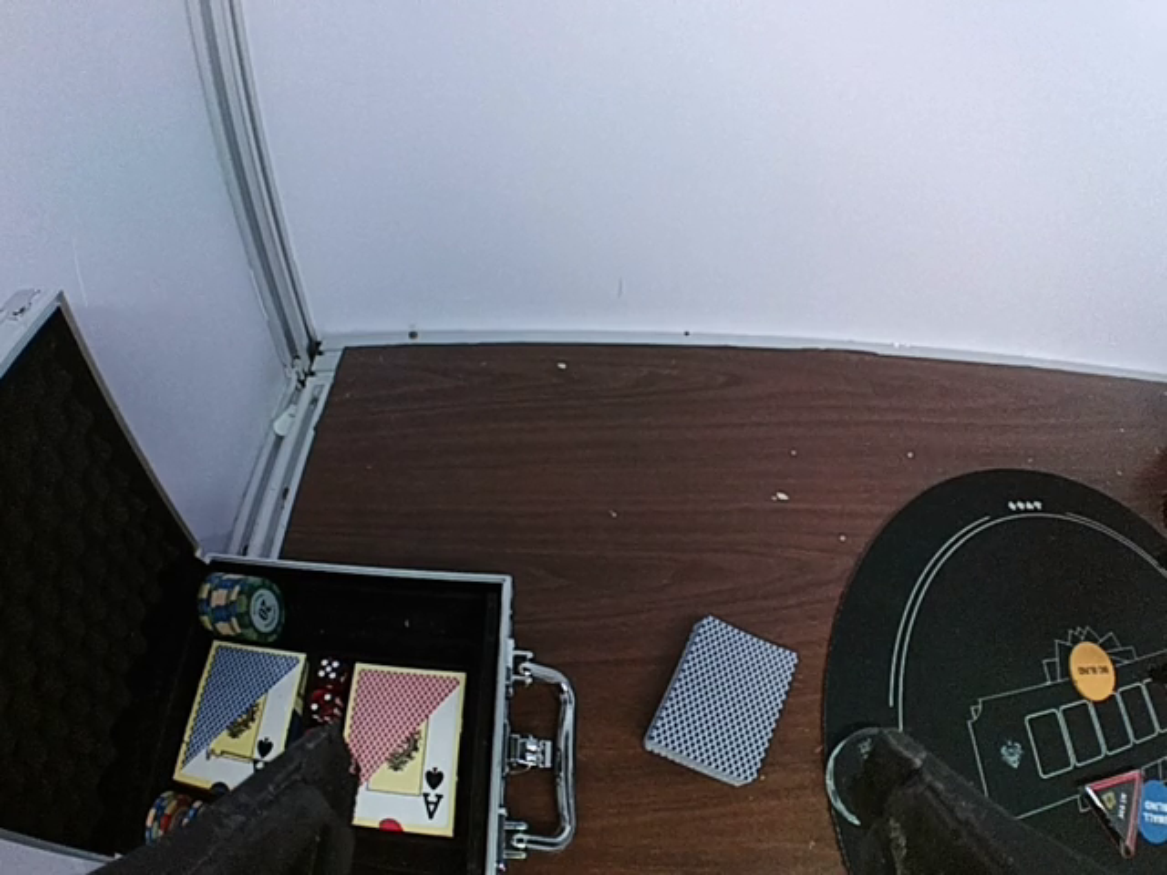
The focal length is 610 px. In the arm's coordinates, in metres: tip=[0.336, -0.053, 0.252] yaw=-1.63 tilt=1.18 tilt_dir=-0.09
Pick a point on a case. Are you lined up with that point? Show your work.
Case: pixel (103, 638)
Where the gripper would land if lowered vertically: (573, 873)
Error right in the picture ≈ -0.254 m
Error up in the picture ≈ 0.068 m
Picture right, in the arm's axes = (cos(yaw), sin(yaw)) = (cos(-1.63), sin(-1.63)) = (-0.059, -0.998)
Picture up, in the arm's axes = (-sin(yaw), cos(yaw)) = (0.998, -0.059)
Move = error right × picture right + error up × picture up = -0.254 × (-0.059, -0.998) + 0.068 × (0.998, -0.059) = (0.083, 0.249) m
New position = tip + move = (0.336, -0.053) + (0.083, 0.249) = (0.419, 0.196) m
Length of the move = √(0.083² + 0.249²) = 0.262 m
Lined up (within 0.02 m)? 0.262 ≥ 0.02, so no
